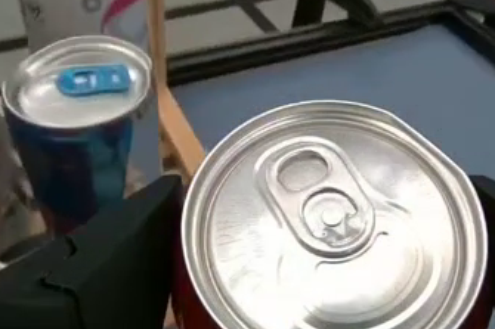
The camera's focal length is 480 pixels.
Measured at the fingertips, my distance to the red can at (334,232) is 2.5 cm.
